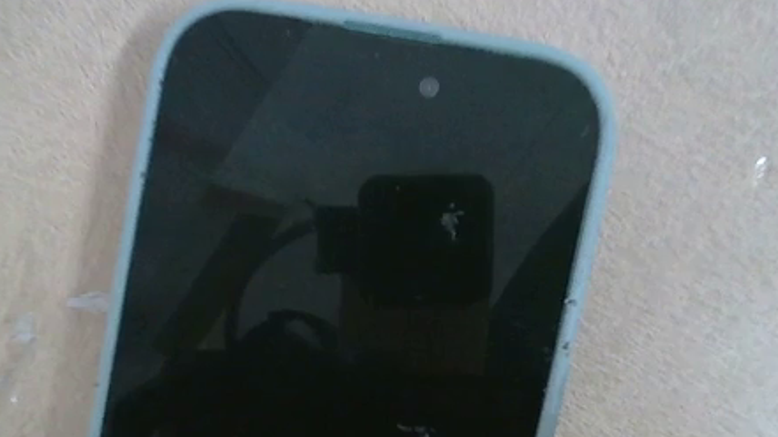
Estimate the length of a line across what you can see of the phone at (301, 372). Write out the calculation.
Real size ≈ 7.5 cm
Edge pixels: (107, 337), (554, 418)
Size in the image = √((554 - 107)² + (418 - 337)²) = 454 px
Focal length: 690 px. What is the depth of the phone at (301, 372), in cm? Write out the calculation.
Distance = focal length × real size / size in the image = 690 × 7.5 / 454 = 11.4 cm
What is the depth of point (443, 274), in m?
0.11
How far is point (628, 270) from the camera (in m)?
0.12
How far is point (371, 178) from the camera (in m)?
0.11
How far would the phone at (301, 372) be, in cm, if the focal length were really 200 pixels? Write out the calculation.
Distance = focal length × real size / size in the image = 200 × 7.5 / 454 = 3.3 cm
